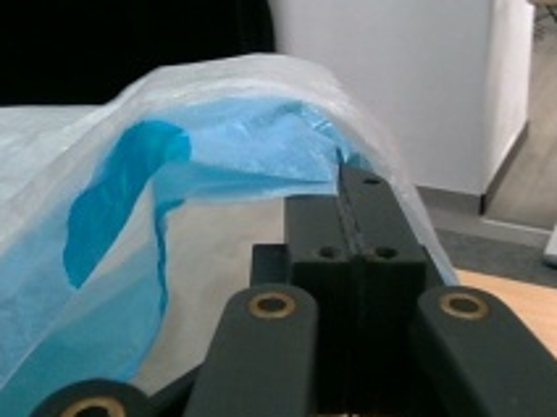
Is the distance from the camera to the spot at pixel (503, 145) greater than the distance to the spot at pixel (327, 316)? Yes
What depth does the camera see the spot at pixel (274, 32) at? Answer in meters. 1.92
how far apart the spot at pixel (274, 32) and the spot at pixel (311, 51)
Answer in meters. 0.15
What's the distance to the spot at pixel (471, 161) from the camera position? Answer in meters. 1.81
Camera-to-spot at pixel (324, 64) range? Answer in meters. 1.89
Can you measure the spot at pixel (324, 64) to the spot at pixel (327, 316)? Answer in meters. 1.88
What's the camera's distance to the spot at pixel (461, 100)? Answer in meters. 1.74
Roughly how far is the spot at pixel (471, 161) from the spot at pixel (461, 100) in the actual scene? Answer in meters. 0.20
